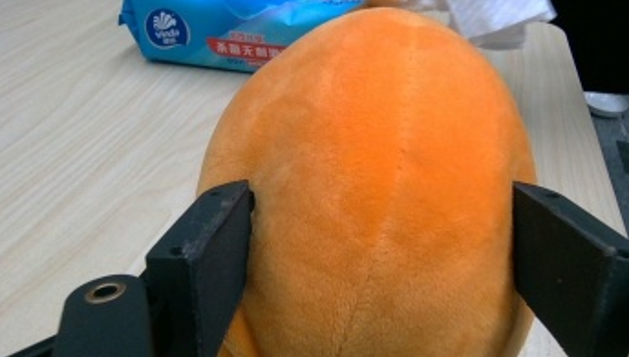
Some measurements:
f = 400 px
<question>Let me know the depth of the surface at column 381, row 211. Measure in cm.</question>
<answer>7cm</answer>
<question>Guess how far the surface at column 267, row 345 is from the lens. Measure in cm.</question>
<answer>8cm</answer>
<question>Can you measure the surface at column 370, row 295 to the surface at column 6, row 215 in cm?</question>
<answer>22cm</answer>
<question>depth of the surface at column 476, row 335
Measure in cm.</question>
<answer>7cm</answer>
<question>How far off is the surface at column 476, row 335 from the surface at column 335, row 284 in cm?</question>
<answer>3cm</answer>
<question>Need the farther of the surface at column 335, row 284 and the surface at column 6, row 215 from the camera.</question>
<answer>The surface at column 6, row 215</answer>
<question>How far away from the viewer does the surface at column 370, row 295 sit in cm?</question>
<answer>7cm</answer>
